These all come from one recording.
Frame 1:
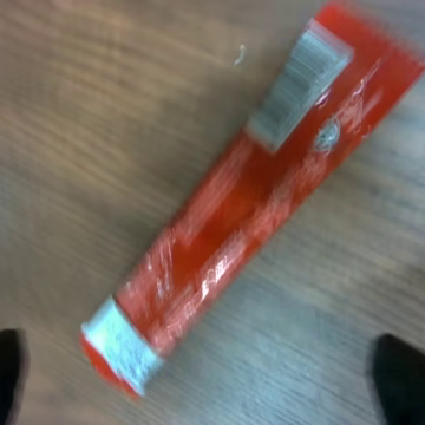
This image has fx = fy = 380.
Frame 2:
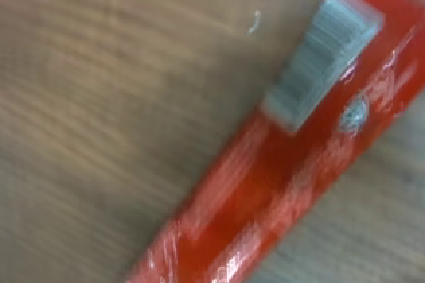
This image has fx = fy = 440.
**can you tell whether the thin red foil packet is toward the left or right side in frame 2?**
right

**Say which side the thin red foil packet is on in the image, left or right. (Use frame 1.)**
right

